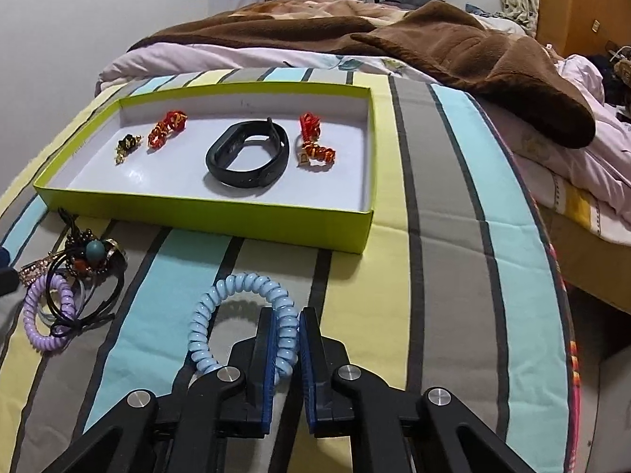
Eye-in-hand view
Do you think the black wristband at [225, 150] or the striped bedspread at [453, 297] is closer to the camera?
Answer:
the striped bedspread
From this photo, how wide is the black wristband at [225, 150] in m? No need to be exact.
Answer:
0.06 m
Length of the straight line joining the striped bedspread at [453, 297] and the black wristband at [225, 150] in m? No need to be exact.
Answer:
0.18 m
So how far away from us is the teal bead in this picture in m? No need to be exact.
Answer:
0.15 m
